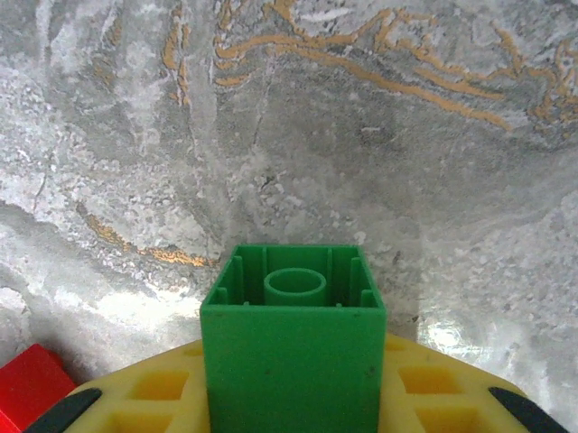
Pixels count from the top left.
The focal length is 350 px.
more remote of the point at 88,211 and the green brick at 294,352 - The point at 88,211
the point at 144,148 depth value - 8.7 cm
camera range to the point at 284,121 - 8.2 cm
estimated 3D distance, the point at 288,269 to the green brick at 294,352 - 2.3 cm
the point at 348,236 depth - 8.8 cm
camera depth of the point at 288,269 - 8.1 cm
